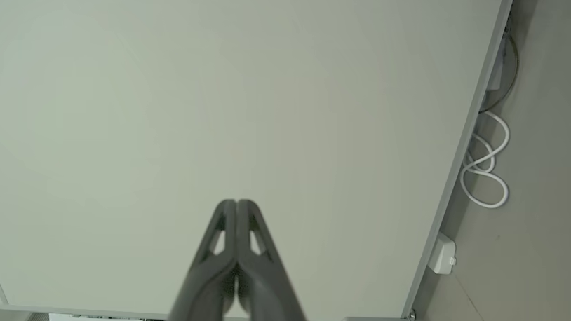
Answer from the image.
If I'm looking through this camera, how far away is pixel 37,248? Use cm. 80.6 centimeters
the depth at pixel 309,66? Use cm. 68.5 centimeters
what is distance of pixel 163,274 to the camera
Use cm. 86.8 centimeters
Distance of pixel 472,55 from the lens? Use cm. 70.7 centimeters
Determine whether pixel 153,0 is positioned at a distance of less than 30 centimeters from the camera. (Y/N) N
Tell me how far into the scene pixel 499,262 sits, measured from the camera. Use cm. 74.6 centimeters
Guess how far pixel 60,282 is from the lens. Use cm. 85.9 centimeters
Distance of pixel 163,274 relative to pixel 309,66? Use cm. 63.9 centimeters
